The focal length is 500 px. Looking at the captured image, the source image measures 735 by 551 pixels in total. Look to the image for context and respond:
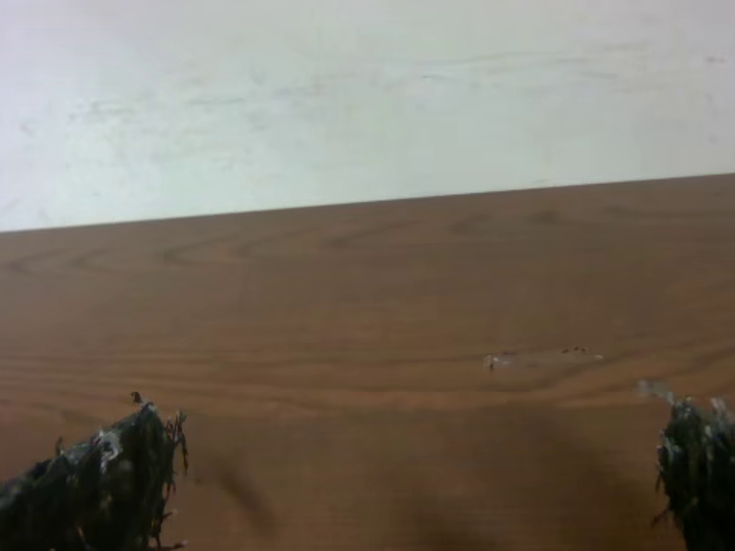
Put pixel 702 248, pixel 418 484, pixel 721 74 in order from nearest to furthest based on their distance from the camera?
pixel 418 484
pixel 702 248
pixel 721 74

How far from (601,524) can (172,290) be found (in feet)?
1.40

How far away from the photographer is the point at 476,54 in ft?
1.73

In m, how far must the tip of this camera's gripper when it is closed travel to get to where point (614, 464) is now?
0.23

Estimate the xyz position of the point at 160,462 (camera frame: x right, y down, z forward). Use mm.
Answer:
(-39, 35, 96)

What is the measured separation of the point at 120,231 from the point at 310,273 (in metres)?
0.31

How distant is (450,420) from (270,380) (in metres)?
0.14

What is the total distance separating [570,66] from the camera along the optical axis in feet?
1.70

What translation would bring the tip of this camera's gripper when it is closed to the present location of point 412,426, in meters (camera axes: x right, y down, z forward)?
(0.022, 0.061, 0.219)

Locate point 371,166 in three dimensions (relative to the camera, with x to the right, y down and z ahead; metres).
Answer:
(0.006, -0.133, 0.604)

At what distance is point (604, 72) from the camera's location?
51.7 centimetres

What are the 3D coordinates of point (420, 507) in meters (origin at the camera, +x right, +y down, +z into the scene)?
(0.029, 0.125, 0.266)

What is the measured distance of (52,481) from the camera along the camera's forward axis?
0.07 metres

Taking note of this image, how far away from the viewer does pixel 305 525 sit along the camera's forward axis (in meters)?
0.27

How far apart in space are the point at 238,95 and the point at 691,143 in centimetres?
52.5

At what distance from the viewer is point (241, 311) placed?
18.05 inches

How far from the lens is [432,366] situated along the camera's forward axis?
1.174 feet

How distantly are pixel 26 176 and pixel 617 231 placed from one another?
72.4 cm

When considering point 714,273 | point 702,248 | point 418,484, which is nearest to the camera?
point 418,484

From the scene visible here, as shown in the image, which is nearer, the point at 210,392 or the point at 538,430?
the point at 538,430

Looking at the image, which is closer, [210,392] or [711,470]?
[711,470]

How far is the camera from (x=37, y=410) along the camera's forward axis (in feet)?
1.26

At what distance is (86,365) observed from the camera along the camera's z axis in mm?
423

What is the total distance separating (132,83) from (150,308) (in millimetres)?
282

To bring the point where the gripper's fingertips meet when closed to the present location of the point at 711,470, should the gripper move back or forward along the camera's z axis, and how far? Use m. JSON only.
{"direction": "back", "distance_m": 0.023}

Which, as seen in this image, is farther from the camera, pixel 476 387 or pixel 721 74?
pixel 721 74

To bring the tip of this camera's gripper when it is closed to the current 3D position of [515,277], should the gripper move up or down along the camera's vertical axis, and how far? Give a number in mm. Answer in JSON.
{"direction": "up", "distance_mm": 32}
